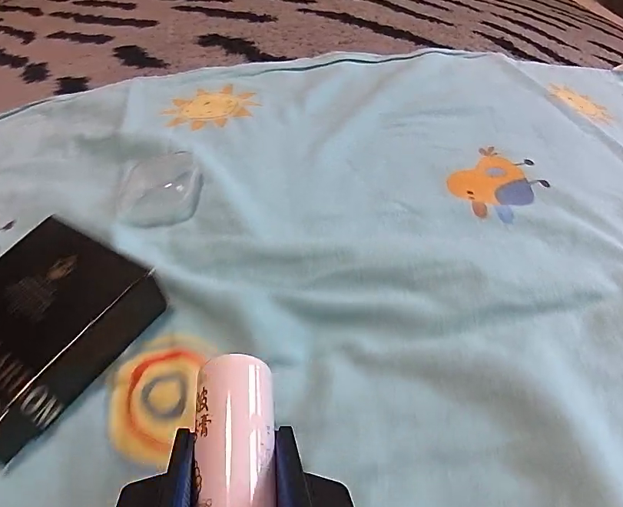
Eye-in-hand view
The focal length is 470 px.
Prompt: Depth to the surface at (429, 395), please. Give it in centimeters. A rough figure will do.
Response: Roughly 14 centimeters.

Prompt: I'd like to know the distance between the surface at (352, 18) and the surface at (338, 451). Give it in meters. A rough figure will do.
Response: They're about 0.45 meters apart.

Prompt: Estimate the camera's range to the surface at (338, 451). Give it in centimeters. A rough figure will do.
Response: Estimated at 13 centimeters.

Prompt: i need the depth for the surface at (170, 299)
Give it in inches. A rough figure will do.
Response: I'd say 7 inches.

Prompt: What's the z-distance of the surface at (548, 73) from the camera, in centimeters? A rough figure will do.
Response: Roughly 37 centimeters.

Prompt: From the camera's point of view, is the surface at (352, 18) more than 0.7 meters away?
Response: no

